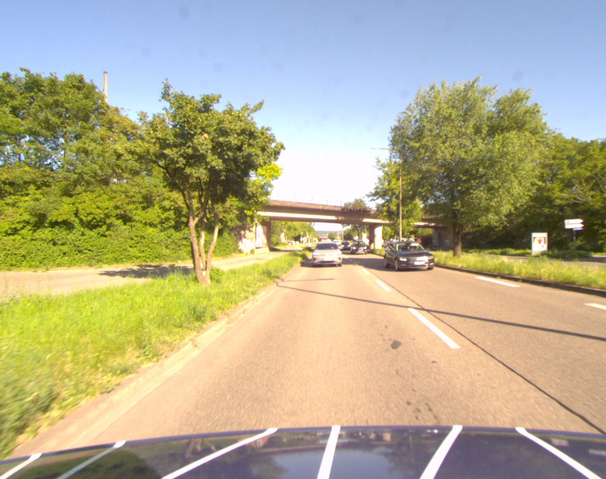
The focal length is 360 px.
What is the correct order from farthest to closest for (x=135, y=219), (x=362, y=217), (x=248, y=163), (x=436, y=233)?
(x=436, y=233) > (x=362, y=217) > (x=135, y=219) > (x=248, y=163)

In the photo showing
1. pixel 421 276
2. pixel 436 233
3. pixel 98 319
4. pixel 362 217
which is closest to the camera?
pixel 98 319

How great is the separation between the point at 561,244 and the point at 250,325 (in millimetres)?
46125

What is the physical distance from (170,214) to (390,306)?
670 inches

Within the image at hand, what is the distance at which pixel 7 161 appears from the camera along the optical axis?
2054 centimetres

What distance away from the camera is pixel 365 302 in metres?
9.73

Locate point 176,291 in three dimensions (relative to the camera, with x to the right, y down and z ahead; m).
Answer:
(-3.29, 1.38, 9.86)

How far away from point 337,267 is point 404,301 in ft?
48.2

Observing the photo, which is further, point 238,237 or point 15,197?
point 238,237

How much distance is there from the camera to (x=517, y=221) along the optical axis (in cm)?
5126

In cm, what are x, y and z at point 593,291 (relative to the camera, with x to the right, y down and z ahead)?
(742, 133, 840)

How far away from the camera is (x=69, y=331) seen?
603cm

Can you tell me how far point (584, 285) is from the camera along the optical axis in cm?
888

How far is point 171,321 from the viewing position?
684 centimetres

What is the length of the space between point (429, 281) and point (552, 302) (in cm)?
544

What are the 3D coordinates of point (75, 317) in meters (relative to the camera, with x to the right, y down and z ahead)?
(-4.26, 1.49, 7.26)

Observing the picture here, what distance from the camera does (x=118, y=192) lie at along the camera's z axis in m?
20.9

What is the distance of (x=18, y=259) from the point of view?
17.6 meters

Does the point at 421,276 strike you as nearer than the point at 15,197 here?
Yes

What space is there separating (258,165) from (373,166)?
33.9 meters

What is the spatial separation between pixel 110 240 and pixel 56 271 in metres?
3.11

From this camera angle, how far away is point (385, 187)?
129ft

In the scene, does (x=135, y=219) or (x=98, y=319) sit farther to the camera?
(x=135, y=219)
